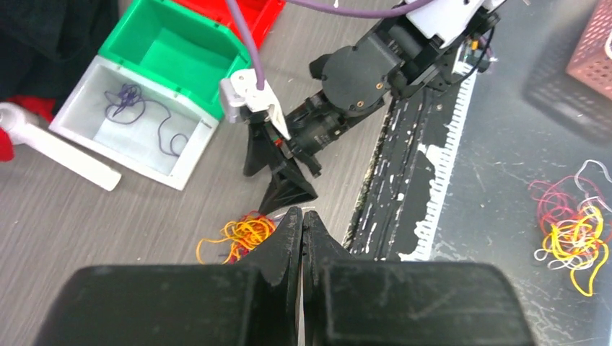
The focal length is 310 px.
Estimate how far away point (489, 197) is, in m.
0.54
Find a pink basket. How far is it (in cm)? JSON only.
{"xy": [589, 68], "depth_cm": 55.4}
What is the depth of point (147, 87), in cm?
43.7
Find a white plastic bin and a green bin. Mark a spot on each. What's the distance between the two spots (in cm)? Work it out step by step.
White plastic bin: pixel (117, 107), depth ≈ 49.6 cm
Green bin: pixel (167, 42), depth ≈ 52.1 cm
Gap in the image plane ≈ 13.3 cm
Depth gap = 52.1 - 49.6 = 2.5 cm
Total distance = √(gap in the image plane² + depth gap²) = √(13.3² + 2.5²) = 13.5 cm
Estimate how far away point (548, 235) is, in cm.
52.9
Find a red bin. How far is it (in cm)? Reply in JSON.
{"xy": [264, 18], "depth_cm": 50.2}
